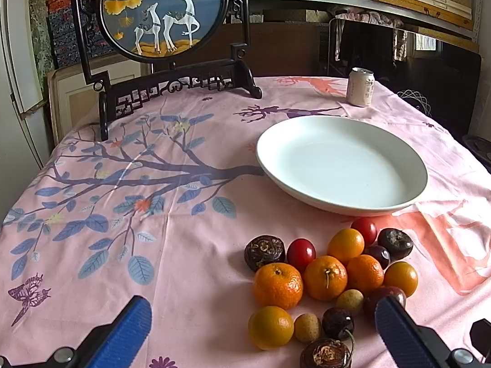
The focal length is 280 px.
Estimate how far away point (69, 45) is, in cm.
104.8
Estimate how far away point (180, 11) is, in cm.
47.5
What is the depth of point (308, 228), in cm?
31.6
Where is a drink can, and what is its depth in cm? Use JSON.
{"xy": [358, 95], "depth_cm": 59.5}
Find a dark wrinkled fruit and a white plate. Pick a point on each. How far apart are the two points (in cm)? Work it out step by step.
Dark wrinkled fruit: pixel (263, 250), depth ≈ 26.8 cm
White plate: pixel (346, 166), depth ≈ 39.9 cm
Offset in the image plane ≈ 16.5 cm
Depth offset = 39.9 - 26.8 = 13.1 cm
Straight-line distance = sqrt(offset in the image plane^2 + depth offset^2) = sqrt(16.5^2 + 13.1^2) = 21.1 cm
